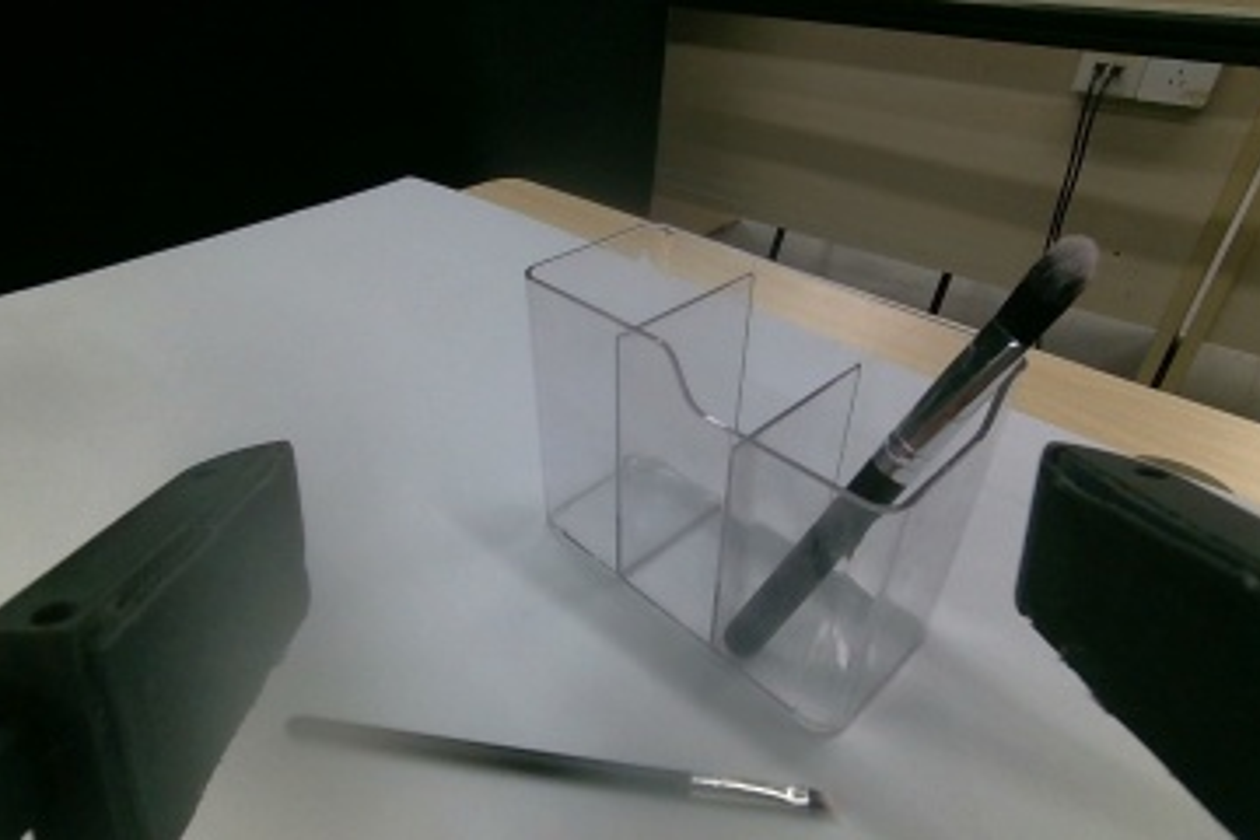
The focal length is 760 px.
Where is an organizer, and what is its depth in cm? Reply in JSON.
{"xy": [740, 446], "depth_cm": 18.5}
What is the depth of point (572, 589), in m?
0.258
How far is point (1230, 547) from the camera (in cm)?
6.4
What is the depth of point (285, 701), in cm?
22.4
